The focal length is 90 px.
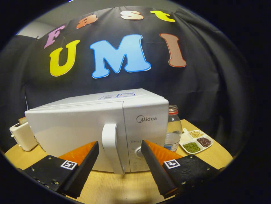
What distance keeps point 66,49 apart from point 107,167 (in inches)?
33.11

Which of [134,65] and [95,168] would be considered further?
[134,65]

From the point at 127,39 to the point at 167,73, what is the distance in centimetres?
34.0

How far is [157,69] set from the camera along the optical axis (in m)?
0.487

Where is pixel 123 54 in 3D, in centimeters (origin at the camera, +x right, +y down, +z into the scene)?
(-5.9, -31.2, 46.7)

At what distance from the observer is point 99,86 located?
20.22 inches

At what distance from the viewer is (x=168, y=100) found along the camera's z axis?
518 millimetres

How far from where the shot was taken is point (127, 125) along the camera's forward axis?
130 millimetres

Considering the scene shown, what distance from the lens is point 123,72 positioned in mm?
495

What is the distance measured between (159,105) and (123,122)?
0.058m

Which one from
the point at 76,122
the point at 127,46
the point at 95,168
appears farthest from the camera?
the point at 127,46

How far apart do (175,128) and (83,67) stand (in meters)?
0.602

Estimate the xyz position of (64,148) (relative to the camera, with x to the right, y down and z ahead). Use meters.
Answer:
(-0.154, 0.119, 0.136)

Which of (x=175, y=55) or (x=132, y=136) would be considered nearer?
(x=132, y=136)

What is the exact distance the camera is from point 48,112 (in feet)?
0.381

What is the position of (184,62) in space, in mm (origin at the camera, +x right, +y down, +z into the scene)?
(317, -285, 477)

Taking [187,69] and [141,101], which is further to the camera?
[187,69]

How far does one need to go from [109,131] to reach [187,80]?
56.3 centimetres

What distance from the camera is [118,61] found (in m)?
0.478

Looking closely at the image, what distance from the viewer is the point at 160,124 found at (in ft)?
0.436

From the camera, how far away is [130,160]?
154 mm

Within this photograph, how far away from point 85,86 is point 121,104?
494 millimetres

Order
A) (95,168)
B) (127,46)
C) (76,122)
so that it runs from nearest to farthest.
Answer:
1. (76,122)
2. (95,168)
3. (127,46)
